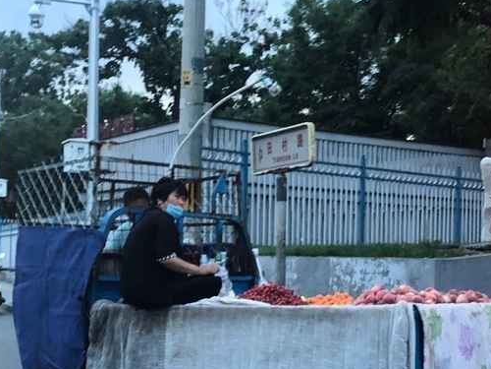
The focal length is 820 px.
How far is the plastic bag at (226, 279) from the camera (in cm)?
697.3
